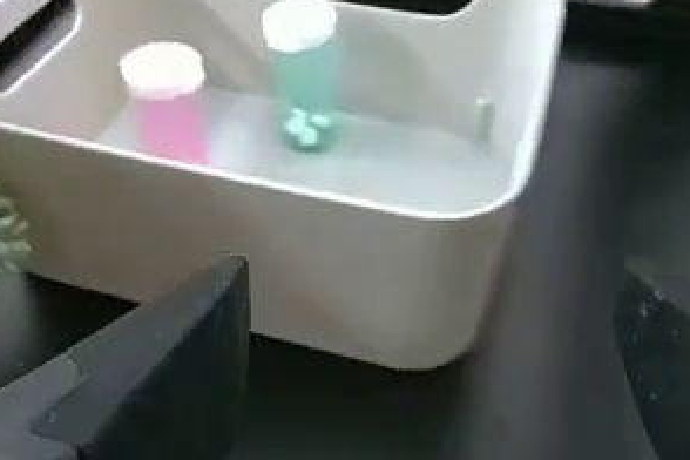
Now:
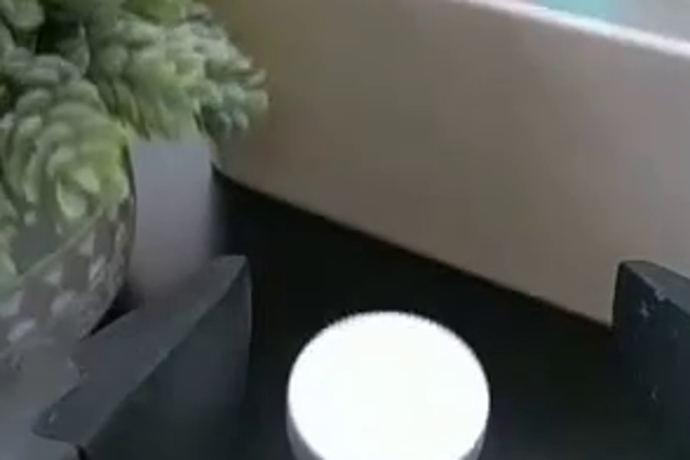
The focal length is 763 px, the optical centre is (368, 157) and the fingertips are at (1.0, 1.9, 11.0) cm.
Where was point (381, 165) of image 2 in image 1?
[144, 263]
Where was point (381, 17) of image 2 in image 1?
[107, 176]
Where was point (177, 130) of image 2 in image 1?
out of view
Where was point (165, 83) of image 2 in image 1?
out of view
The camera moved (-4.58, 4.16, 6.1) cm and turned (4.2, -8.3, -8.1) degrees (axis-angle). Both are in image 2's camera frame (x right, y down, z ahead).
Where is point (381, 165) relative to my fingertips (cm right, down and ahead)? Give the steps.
In image 1: (144, 263)
Lens distortion: small
Corrected for the turn = (144, 263) rotated by (-4.2, 8.3, 8.1) degrees = (242, 292)
Shift in x = 242 - 381 = -139 px
Pixels from centre = 242 - 368 = -126 px
Depth = (focal length × move right - pixels from centre × move ahead) / shift = (763 × (-4.58) - (-126) × 6.1) / (-139) = (-3494.54 - (-768.6)) / (-139) = -2725.94 / (-139) = 19.6 cm
Right of the camera = (x - centre x) × depth / focal length = (381 - 368) × 19.6 / 763 = 0.3 cm
Down from the camera = (y - centre y) × depth / focal length = (165 - 157) × 19.6 / 763 = 0.2 cm
Offset = (right, down, depth) - fingertips = (0.3, 0.2, 19.6) - (1.0, 1.9, 11.0) = (-0.7, -1.7, 8.6) cm
Between the fingers? no
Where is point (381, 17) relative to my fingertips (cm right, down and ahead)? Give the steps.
In image 1: (107, 176)
Lens distortion: small
Corrected for the turn = (107, 176) rotated by (-4.2, 8.3, 8.1) degrees = (221, 202)
Shift in y = 202 - 17 = 185 px
Pixels from centre = 202 - 157 = 45 px
Depth = (focal length × move down - pixels from centre × move ahead) / shift = (763 × 4.16 - 45 × 6.1) / 185 = (3174.08 - 274.5) / 185 = 2899.58 / 185 = 15.7 cm
Right of the camera = (x - centre x) × depth / focal length = (381 - 368) × 15.7 / 763 = 0.3 cm
Down from the camera = (y - centre y) × depth / focal length = (17 - 157) × 15.7 / 763 = -2.9 cm
Offset = (right, down, depth) - fingertips = (0.3, -2.9, 15.7) - (1.0, 1.9, 11.0) = (-0.7, -4.8, 4.7) cm
Between the fingers? no
